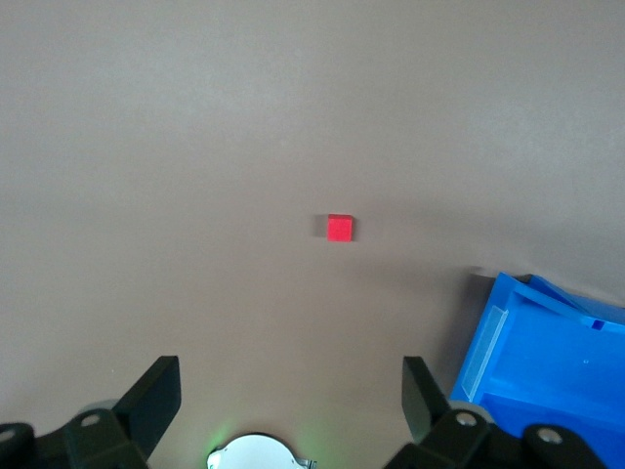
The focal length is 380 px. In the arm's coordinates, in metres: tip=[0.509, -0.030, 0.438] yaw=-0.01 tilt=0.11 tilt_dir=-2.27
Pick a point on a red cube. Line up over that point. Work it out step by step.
Red cube: pixel (339, 224)
Where the gripper would land: (328, 232)
Offset right in the image ≈ 0.017 m
Offset up in the image ≈ 0.012 m
Image right, in the arm's axes = (cos(yaw), sin(yaw)) = (cos(-0.01), sin(-0.01)) = (1.000, -0.010)
Image up, in the arm's axes = (-sin(yaw), cos(yaw)) = (0.010, 1.000)
Move = offset right × image right + offset up × image up = 0.017 × (1.000, -0.010) + 0.012 × (0.010, 1.000) = (0.017, 0.012) m
Goal = tip + move = (0.509, -0.030) + (0.017, 0.012) = (0.526, -0.018) m
Length of the move = √(0.017² + 0.012²) = 0.021 m
Lined up already (within 0.02 m)? 0.021 ≥ 0.02, so no
